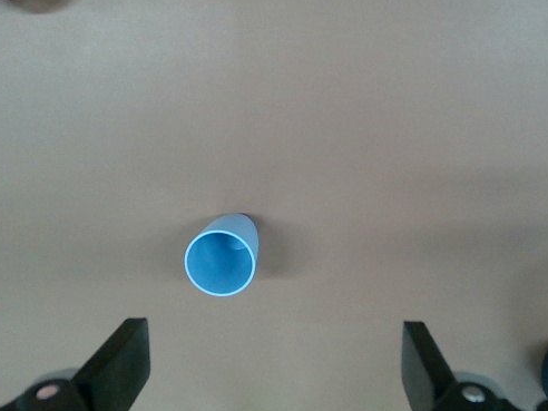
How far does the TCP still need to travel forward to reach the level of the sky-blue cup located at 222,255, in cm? About 37.6 cm.
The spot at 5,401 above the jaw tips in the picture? No.
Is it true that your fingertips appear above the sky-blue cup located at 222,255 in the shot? No.
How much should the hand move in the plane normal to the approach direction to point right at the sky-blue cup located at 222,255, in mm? Left 94 mm; down 87 mm.
